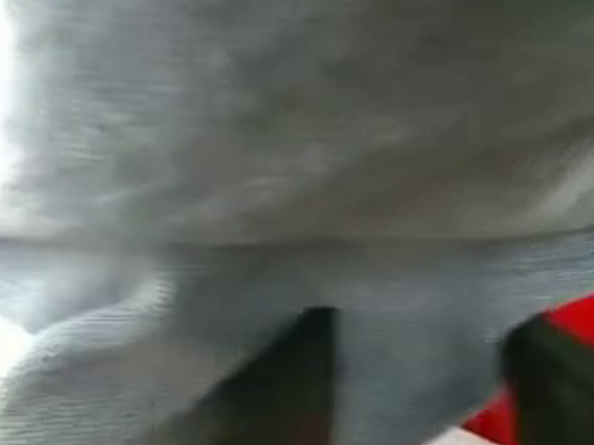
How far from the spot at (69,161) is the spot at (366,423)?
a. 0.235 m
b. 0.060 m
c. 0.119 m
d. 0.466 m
b. 0.060 m
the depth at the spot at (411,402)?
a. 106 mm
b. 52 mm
a. 106 mm
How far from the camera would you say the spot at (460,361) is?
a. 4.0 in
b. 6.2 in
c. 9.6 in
a. 4.0 in
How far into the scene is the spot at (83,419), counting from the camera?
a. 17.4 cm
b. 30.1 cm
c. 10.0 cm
c. 10.0 cm
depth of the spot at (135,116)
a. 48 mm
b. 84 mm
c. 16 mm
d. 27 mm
b. 84 mm
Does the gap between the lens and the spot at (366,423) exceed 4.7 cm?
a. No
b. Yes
b. Yes
